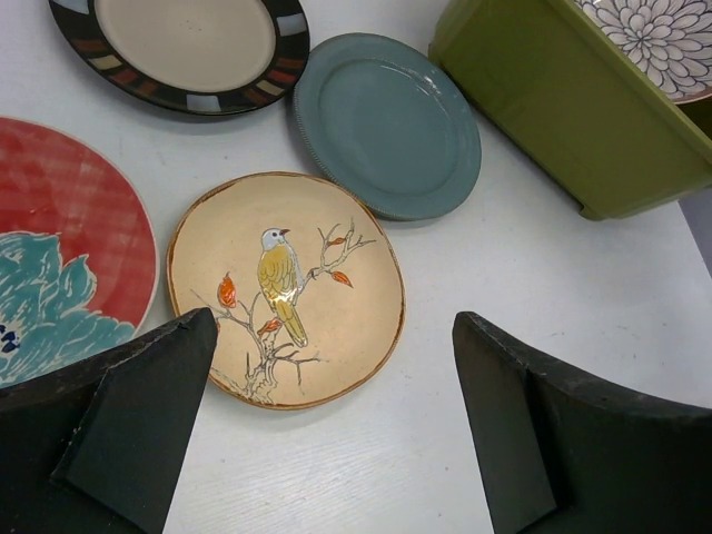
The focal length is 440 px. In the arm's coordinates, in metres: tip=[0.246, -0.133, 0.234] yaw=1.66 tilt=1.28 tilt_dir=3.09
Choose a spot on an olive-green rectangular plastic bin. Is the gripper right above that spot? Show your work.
Olive-green rectangular plastic bin: pixel (535, 63)
Where the gripper would land: (231, 382)
Gap right in the picture ≈ 0.250 m
Gap up in the picture ≈ 0.311 m
Picture right, in the arm's axes = (cos(yaw), sin(yaw)) = (cos(1.66), sin(1.66)) = (-0.089, 0.996)
Picture up, in the arm's axes = (-sin(yaw), cos(yaw)) = (-0.996, -0.089)
Move = gap right × picture right + gap up × picture up = 0.250 × (-0.089, 0.996) + 0.311 × (-0.996, -0.089) = (-0.332, 0.221) m
Goal = tip + move = (0.246, -0.133) + (-0.332, 0.221) = (-0.086, 0.088) m
Length of the move = √((-0.332)² + 0.221²) = 0.399 m
Lined up (within 0.02 m)? 0.399 ≥ 0.02, so no
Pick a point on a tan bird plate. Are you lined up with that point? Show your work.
Tan bird plate: pixel (293, 266)
Where the gripper would land: (231, 382)
Gap right in the picture ≈ 0.044 m
Gap up in the picture ≈ 0.100 m
Picture right, in the arm's axes = (cos(yaw), sin(yaw)) = (cos(1.66), sin(1.66)) = (-0.089, 0.996)
Picture up, in the arm's axes = (-sin(yaw), cos(yaw)) = (-0.996, -0.089)
Move = gap right × picture right + gap up × picture up = 0.044 × (-0.089, 0.996) + 0.100 × (-0.996, -0.089) = (-0.104, 0.035) m
Goal = tip + move = (0.246, -0.133) + (-0.104, 0.035) = (0.142, -0.098) m
Length of the move = √((-0.104)² + 0.035²) = 0.110 m
Lined up (within 0.02 m)? 0.110 ≥ 0.02, so no
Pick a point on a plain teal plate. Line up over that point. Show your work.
Plain teal plate: pixel (389, 128)
Where the gripper would land: (231, 382)
Gap right in the picture ≈ 0.140 m
Gap up in the picture ≈ 0.271 m
Picture right, in the arm's axes = (cos(yaw), sin(yaw)) = (cos(1.66), sin(1.66)) = (-0.089, 0.996)
Picture up, in the arm's axes = (-sin(yaw), cos(yaw)) = (-0.996, -0.089)
Move = gap right × picture right + gap up × picture up = 0.140 × (-0.089, 0.996) + 0.271 × (-0.996, -0.089) = (-0.282, 0.115) m
Goal = tip + move = (0.246, -0.133) + (-0.282, 0.115) = (-0.036, -0.018) m
Length of the move = √((-0.282)² + 0.115²) = 0.305 m
Lined up before the move (within 0.02 m)? 0.305 ≥ 0.02, so no
